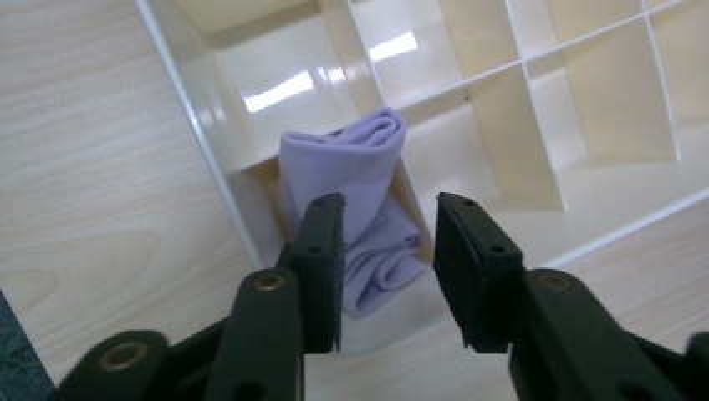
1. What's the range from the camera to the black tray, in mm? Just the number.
black tray not visible
